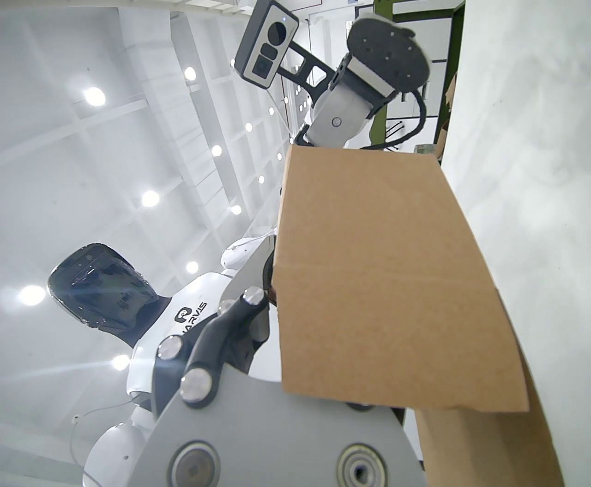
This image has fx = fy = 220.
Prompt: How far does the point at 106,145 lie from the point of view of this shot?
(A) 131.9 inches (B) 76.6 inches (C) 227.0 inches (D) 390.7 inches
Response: A

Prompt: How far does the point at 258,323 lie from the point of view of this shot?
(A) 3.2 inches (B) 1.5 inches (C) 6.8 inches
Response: A

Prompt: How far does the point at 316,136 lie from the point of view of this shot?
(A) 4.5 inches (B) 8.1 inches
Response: B

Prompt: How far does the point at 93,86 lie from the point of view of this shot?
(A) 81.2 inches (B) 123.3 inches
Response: B

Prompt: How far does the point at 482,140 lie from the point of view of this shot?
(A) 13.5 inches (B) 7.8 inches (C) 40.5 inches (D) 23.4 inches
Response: A

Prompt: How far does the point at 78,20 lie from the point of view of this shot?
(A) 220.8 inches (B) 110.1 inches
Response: B

